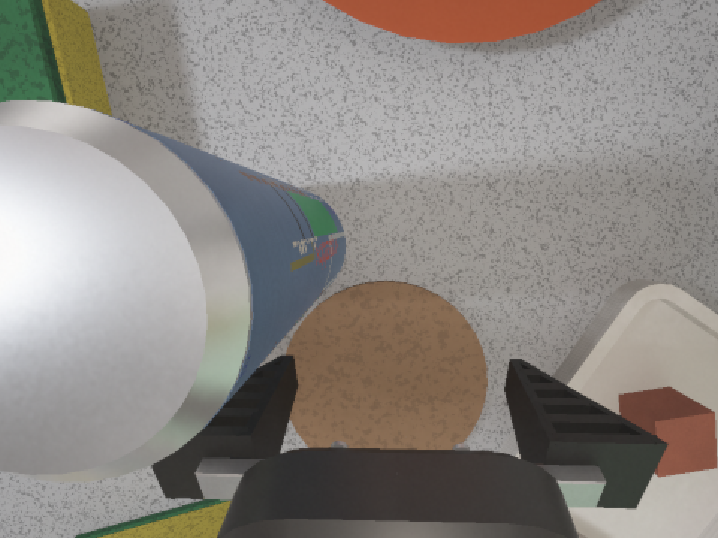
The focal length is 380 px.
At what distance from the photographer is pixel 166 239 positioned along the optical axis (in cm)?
5.0

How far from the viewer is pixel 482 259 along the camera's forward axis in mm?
179

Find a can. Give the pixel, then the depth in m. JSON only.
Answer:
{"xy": [97, 287], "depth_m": 0.052}

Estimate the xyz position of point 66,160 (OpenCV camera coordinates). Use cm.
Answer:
(-3.5, -1.3, 5.0)

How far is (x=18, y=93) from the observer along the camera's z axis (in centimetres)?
15.4

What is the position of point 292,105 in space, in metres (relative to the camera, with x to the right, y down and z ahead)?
(-0.029, -0.074, 0.177)

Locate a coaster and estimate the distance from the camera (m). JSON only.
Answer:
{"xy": [386, 371], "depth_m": 0.185}

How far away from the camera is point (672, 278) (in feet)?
0.567

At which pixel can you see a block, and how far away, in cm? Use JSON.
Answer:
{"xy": [675, 428], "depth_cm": 15.2}

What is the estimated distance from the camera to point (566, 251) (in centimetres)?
17.5

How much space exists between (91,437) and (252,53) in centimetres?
17.0

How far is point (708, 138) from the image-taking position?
164 mm

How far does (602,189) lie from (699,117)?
55 millimetres

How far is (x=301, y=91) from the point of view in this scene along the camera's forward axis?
176 mm

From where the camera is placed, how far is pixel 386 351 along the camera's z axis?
0.184m

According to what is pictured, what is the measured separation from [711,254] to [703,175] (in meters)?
0.039

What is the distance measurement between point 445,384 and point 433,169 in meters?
0.104

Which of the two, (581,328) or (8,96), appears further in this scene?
(581,328)

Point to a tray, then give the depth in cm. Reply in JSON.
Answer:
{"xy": [717, 375], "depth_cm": 17.4}
